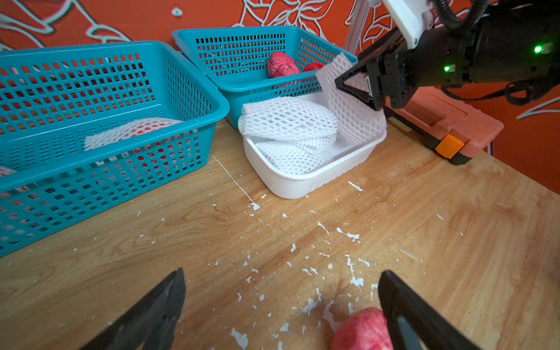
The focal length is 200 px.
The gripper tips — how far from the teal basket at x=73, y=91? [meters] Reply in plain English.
The Euclidean distance from the gripper fingertips to the teal basket at x=73, y=91 is 0.431 metres.
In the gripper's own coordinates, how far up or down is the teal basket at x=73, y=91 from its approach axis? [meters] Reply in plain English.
The up/down move of the end effector in its own frame that lines it up with the teal basket at x=73, y=91 is 0.050 metres up.
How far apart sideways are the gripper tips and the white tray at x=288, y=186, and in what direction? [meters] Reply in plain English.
Measured left/right from the fingertips, the white tray sits 0.008 metres to the right.
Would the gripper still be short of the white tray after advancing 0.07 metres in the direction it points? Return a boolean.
true
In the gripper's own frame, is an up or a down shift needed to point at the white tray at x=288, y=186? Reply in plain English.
For pointing at the white tray at x=288, y=186, the required vertical shift in the gripper's own frame is down.
